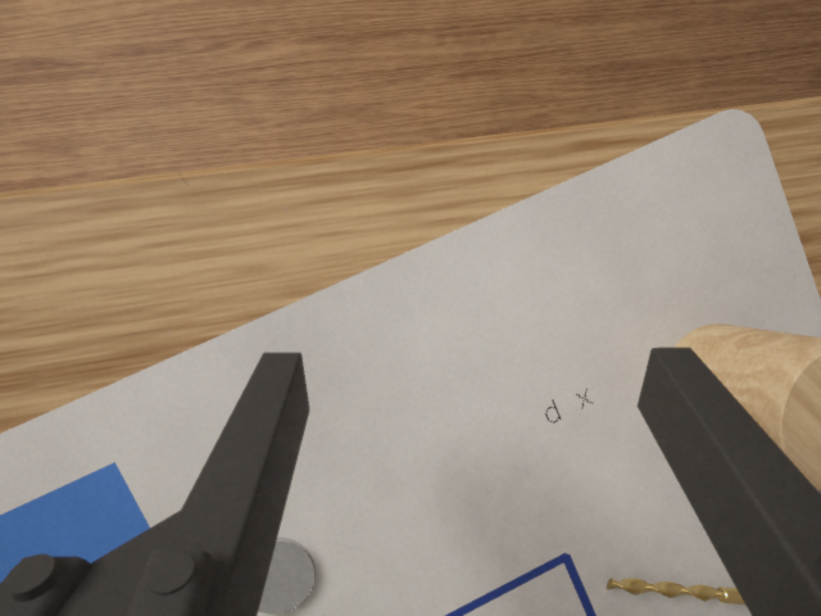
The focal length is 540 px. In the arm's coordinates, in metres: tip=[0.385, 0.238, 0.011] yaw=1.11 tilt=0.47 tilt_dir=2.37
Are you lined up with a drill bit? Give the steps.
Drill bit: at (677, 590)
Going straight down, the gripper lands at: (429, 344)
Gap right in the picture ≈ 0.074 m
Gap up in the picture ≈ -0.076 m
Picture right, in the arm's axes = (cos(yaw), sin(yaw)) = (cos(1.11), sin(1.11)) = (0.445, 0.896)
Picture up, in the arm's axes = (-sin(yaw), cos(yaw)) = (-0.896, 0.445)
Move = gap right × picture right + gap up × picture up = 0.074 × (0.445, 0.896) + (-0.076) × (-0.896, 0.445) = (0.101, 0.032) m
New position = tip + move = (0.385, 0.238) + (0.101, 0.032) = (0.486, 0.270) m
Length of the move = √(0.101² + 0.032²) = 0.106 m
Lined up (within 0.02 m)? 0.106 ≥ 0.02, so no
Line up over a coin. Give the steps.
Coin: at (287, 578)
Going straight down, the gripper lands at: (429, 344)
Gap right in the picture ≈ -0.041 m
Gap up in the picture ≈ -0.062 m
Picture right, in the arm's axes = (cos(yaw), sin(yaw)) = (cos(1.11), sin(1.11)) = (0.445, 0.896)
Picture up, in the arm's axes = (-sin(yaw), cos(yaw)) = (-0.896, 0.445)
Move = gap right × picture right + gap up × picture up = -0.041 × (0.445, 0.896) + (-0.062) × (-0.896, 0.445) = (0.037, -0.064) m
New position = tip + move = (0.385, 0.238) + (0.037, -0.064) = (0.422, 0.174) m
Length of the move = √(0.037² + (-0.064)²) = 0.074 m
Lined up before moving (within 0.02 m)? 0.074 ≥ 0.02, so no
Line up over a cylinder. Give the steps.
Cylinder: at (770, 384)
Going straight down, the gripper lands at: (429, 344)
Gap right in the picture ≈ 0.071 m
Gap up in the picture ≈ -0.006 m
Picture right, in the arm's axes = (cos(yaw), sin(yaw)) = (cos(1.11), sin(1.11)) = (0.445, 0.896)
Picture up, in the arm's axes = (-sin(yaw), cos(yaw)) = (-0.896, 0.445)
Move = gap right × picture right + gap up × picture up = 0.071 × (0.445, 0.896) + (-0.006) × (-0.896, 0.445) = (0.037, 0.061) m
New position = tip + move = (0.385, 0.238) + (0.037, 0.061) = (0.422, 0.299) m
Length of the move = √(0.037² + 0.061²) = 0.071 m
Lined up before moving (within 0.02 m)? 0.071 ≥ 0.02, so no
